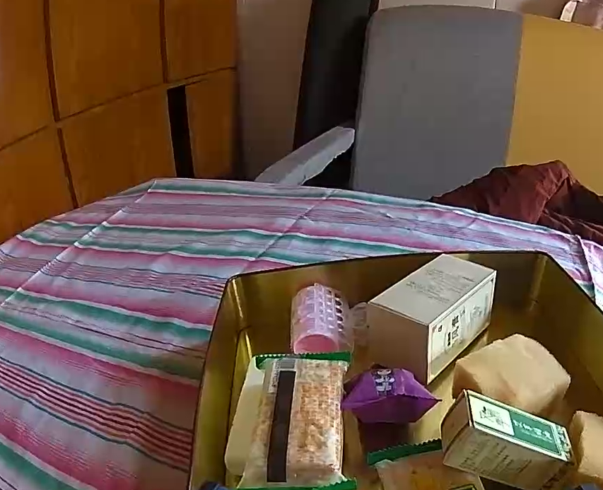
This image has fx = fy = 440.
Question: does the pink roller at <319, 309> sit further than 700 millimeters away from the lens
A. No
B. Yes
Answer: A

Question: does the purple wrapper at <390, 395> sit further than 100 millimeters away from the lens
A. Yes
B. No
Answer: A

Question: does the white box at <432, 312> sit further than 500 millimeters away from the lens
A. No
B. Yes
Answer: A

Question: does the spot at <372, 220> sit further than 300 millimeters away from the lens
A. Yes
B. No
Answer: A

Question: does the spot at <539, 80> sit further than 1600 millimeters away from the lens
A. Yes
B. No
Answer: B

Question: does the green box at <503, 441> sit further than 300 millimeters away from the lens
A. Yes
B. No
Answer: B

